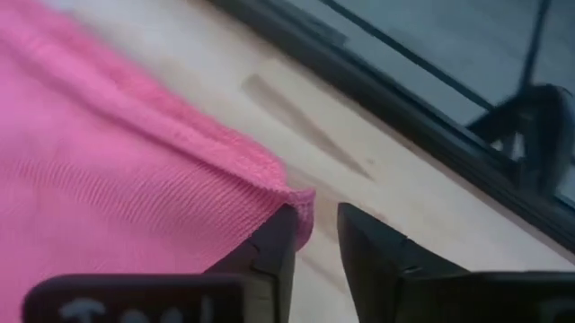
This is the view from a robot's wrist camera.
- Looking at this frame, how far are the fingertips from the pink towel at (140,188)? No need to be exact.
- 3 in
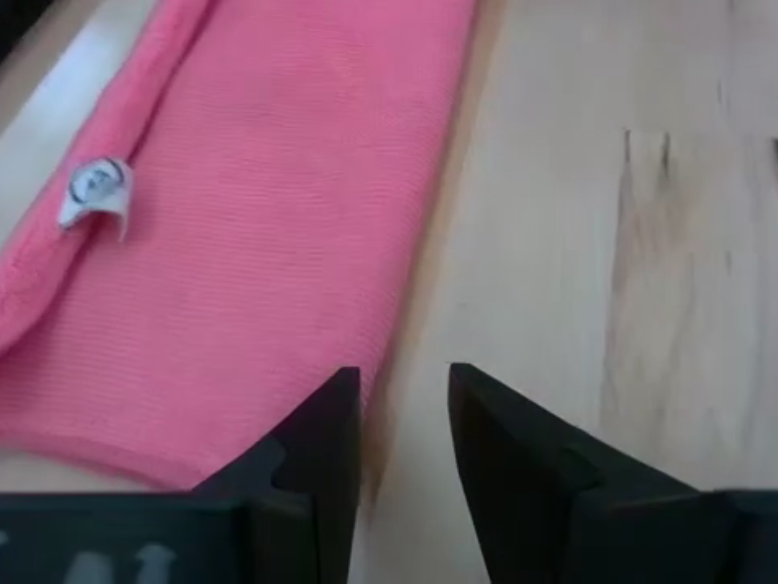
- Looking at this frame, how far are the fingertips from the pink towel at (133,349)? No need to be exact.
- 3 in
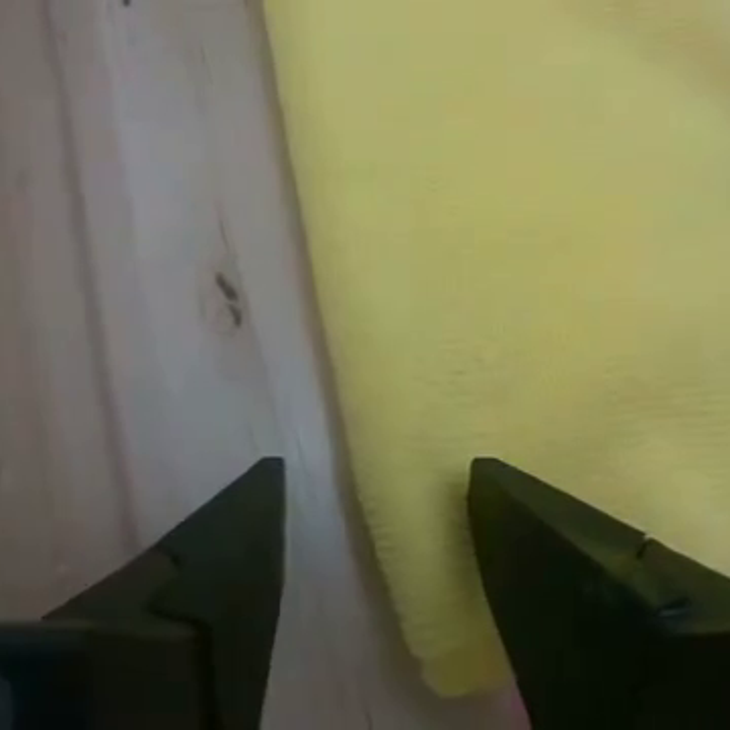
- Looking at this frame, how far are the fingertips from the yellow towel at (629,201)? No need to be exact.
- 3 in
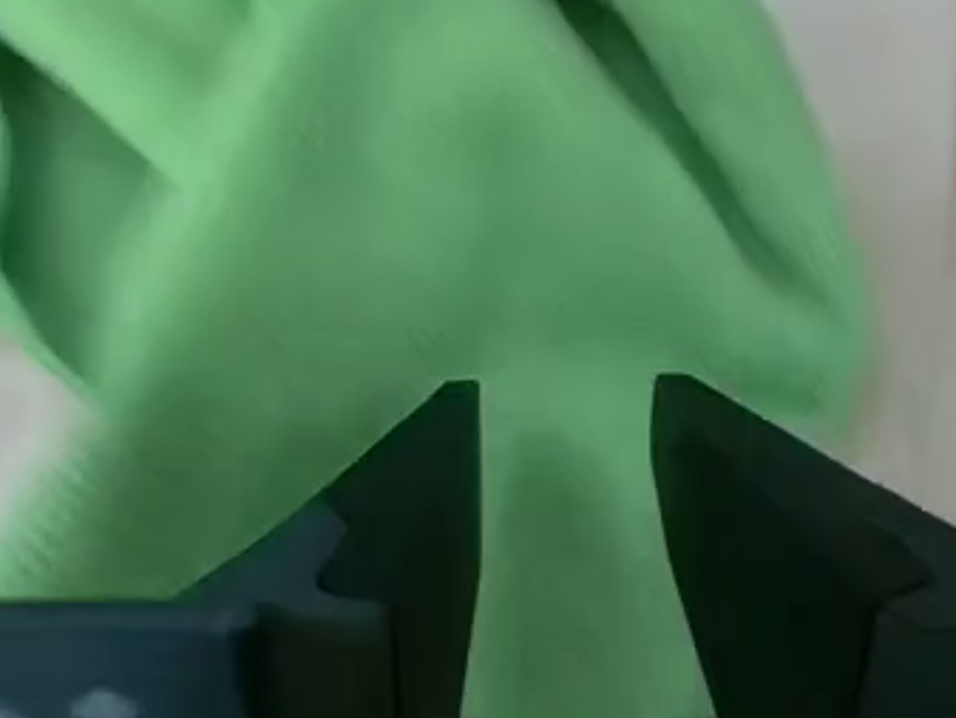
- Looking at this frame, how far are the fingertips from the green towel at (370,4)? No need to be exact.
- 3 in
